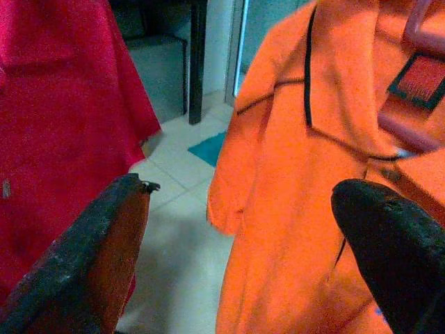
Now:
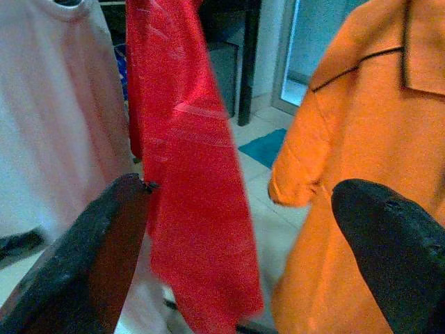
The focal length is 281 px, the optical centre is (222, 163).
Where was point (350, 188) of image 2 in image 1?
on the gripper
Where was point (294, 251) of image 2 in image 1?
[224, 278]
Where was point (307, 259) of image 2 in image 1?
[235, 288]
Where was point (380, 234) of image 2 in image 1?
on the gripper
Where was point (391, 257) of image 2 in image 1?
on the gripper
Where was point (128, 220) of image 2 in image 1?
on the gripper
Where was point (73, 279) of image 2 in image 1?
on the gripper
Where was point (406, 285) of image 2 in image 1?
on the gripper
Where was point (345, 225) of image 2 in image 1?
on the gripper
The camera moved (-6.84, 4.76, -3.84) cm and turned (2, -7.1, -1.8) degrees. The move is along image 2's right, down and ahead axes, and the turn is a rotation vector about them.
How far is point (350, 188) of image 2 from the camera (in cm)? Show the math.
Match in image 1: it moves with the camera, so can't triangulate
Estimated depth ≈ 9.1 cm
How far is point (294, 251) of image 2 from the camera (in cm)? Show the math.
Match in image 1: (224, 278)
Lens distortion: small
Without the rotation = (224, 278) rotated by (-2, 7.1, 1.8) degrees = (255, 291)
Parallax in y = 291 − 251 = 40 px
Pixels from centre = 291 − 163 = 128 px
Depth = (focal length × move down − pixels from centre × move ahead) ÷ parallax = (281 × 4.76 − 128 × (-3.84)) ÷ 40 = (1337.56 − (-491.52)) ÷ 40 = 1829.08 ÷ 40 = 45.7 cm
